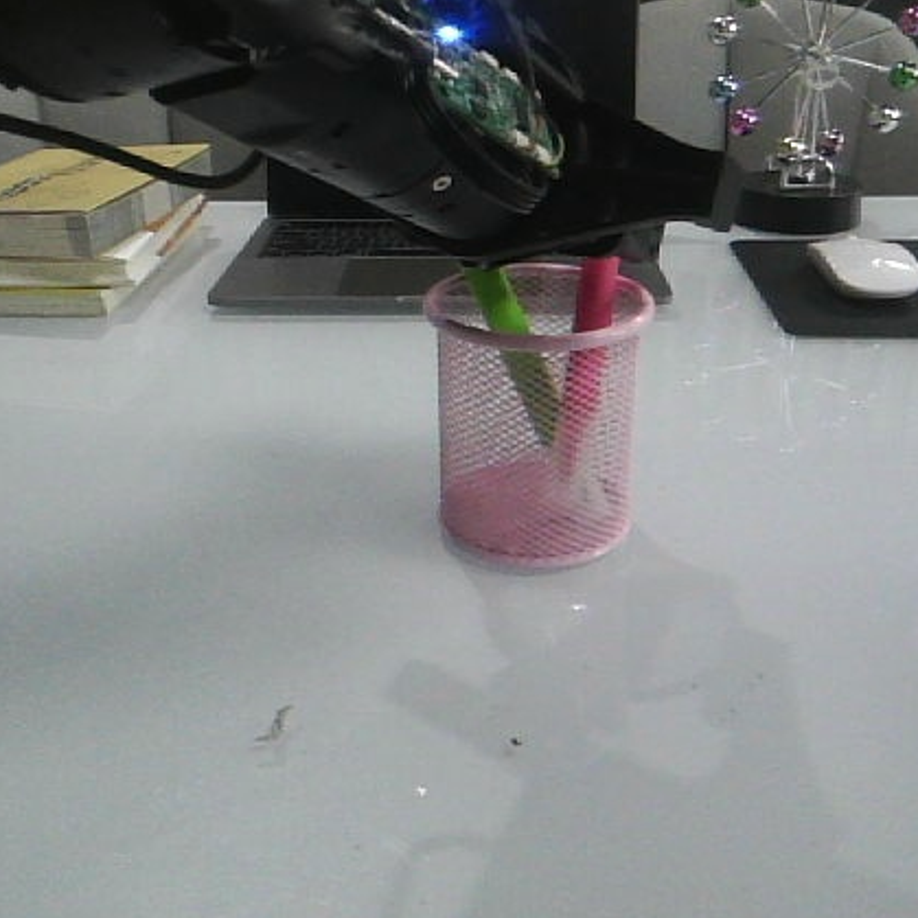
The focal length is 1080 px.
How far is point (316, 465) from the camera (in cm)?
51.5
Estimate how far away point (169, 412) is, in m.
0.569
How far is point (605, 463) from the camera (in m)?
0.414
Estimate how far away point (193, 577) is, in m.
0.425
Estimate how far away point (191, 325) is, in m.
0.687
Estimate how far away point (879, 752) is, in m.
0.334
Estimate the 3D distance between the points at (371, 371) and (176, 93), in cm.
37.3
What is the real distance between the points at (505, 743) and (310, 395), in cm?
29.7
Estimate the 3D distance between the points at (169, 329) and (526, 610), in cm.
37.3
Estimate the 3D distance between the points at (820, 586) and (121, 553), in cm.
28.0
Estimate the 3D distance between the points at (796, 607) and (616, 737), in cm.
10.2
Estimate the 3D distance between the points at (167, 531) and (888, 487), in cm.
32.0
